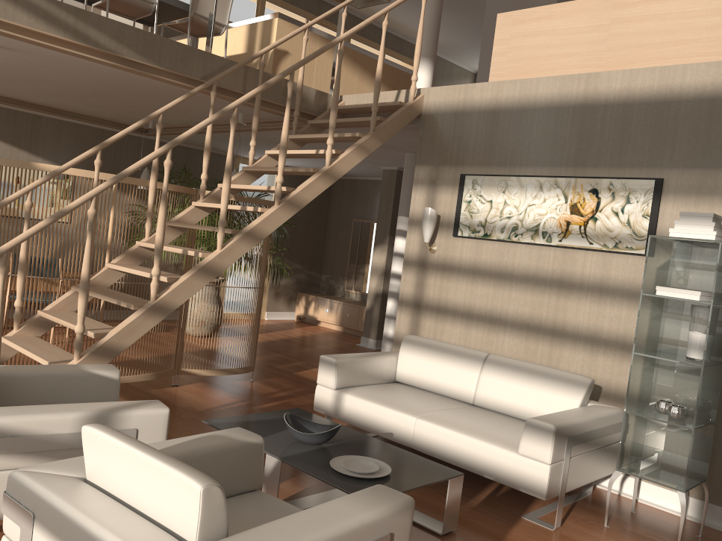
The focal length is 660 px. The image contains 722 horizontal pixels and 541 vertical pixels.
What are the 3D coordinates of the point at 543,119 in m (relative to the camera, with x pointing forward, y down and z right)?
(4.69, -1.08, 1.29)

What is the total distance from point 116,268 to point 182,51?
175 centimetres

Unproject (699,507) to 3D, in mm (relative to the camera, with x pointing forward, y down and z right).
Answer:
(3839, 1385, 1977)

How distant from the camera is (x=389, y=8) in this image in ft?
16.6

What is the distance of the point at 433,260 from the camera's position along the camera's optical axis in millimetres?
5296

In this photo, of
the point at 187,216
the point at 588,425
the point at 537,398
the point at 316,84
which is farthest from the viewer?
the point at 316,84

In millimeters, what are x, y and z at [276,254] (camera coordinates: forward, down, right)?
(10344, -245, -1316)

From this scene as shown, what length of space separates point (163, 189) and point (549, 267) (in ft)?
8.55

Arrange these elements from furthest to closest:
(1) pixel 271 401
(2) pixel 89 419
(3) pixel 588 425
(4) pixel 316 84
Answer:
(4) pixel 316 84, (1) pixel 271 401, (3) pixel 588 425, (2) pixel 89 419

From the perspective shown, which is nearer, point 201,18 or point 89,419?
point 89,419

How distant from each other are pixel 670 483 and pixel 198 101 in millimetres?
4915

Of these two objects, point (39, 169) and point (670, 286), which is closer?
point (670, 286)

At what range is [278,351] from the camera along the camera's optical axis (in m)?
7.67

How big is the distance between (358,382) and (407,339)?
1.78 feet

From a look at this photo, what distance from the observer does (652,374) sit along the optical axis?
12.4 ft

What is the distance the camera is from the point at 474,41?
11.6m

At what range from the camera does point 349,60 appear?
7631 mm

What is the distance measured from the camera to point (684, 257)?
3724mm

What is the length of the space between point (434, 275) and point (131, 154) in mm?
4976

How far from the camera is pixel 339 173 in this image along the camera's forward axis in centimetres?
487

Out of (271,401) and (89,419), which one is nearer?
(89,419)

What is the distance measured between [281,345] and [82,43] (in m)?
4.45

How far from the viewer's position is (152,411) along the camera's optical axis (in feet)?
9.07
